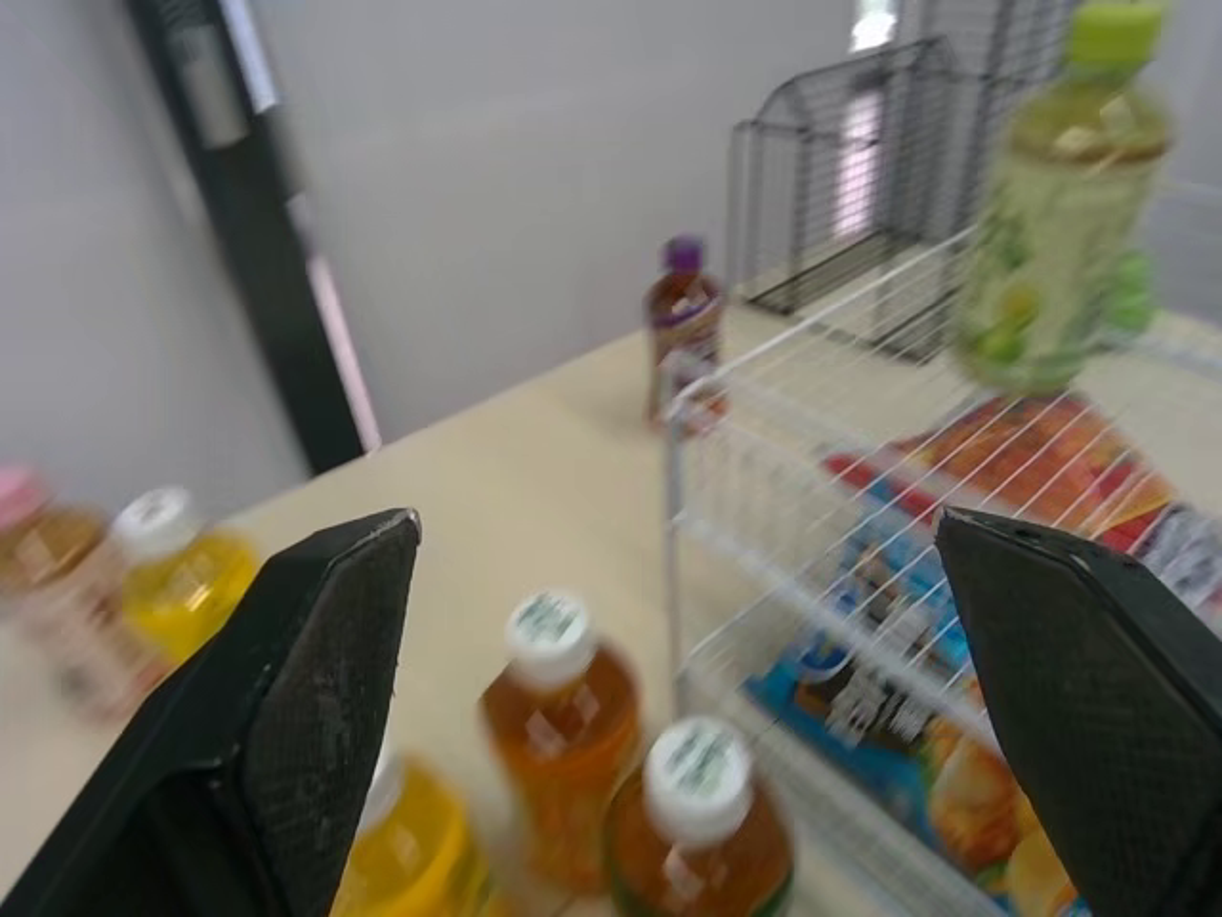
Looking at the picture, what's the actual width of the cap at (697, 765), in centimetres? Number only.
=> 3.0
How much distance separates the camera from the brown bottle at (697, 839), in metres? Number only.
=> 0.218
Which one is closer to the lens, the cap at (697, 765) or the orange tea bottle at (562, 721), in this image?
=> cap
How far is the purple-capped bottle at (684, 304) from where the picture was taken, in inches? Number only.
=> 21.7
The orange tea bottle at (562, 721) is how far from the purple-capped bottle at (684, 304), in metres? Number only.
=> 0.354
